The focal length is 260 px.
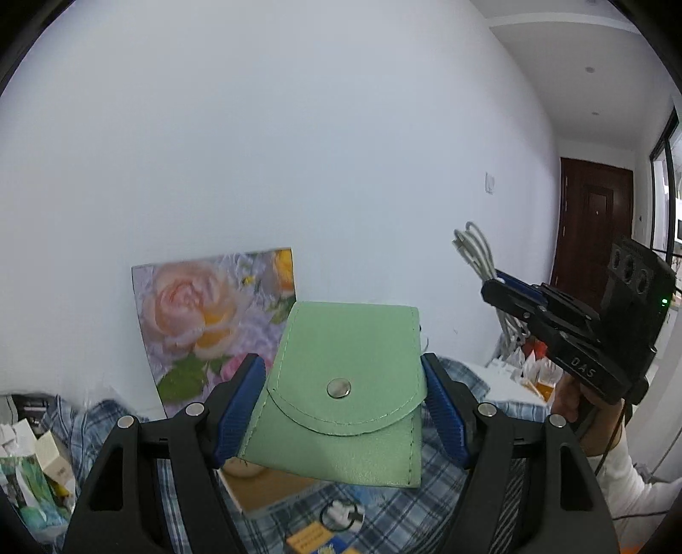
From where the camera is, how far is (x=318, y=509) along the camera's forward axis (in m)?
0.268

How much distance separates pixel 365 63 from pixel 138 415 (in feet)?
3.150

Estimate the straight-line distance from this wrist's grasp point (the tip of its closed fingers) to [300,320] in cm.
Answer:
2.8

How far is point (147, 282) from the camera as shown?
34.7cm

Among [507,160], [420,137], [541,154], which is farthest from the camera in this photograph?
[541,154]

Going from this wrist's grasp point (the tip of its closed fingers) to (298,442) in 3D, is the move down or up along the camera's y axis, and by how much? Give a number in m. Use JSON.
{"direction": "down", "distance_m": 0.023}

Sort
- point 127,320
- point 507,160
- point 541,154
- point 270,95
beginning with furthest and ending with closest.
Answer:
point 541,154, point 507,160, point 270,95, point 127,320

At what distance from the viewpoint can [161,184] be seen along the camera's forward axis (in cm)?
33.3

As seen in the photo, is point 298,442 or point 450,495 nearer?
point 298,442

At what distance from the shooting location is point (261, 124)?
404mm

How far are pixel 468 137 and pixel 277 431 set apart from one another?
1093 millimetres

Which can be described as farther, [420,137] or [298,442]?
[420,137]

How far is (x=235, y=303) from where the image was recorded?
43.4cm

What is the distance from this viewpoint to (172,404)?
14.45 inches

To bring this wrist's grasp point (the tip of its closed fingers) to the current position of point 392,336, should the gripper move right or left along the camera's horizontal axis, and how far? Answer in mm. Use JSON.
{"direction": "right", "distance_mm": 25}

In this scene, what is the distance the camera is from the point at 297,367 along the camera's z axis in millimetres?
112

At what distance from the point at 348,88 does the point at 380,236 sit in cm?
38.7

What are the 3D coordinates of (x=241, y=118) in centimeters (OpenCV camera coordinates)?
(-18.2, -30.8, 37.8)

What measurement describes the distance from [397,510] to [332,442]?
1.058 feet

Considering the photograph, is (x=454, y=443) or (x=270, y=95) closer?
(x=454, y=443)

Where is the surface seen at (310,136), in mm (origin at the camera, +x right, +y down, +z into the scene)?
(-62, -310, 471)

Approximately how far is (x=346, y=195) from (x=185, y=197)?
0.340m

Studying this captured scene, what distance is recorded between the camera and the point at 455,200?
2.728 ft

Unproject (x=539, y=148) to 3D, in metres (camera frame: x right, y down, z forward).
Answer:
(1.648, -1.161, 1.478)

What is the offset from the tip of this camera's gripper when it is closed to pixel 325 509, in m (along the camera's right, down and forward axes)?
(-0.021, 0.274, 0.139)

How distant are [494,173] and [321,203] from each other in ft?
3.151

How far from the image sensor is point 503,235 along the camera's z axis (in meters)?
1.178
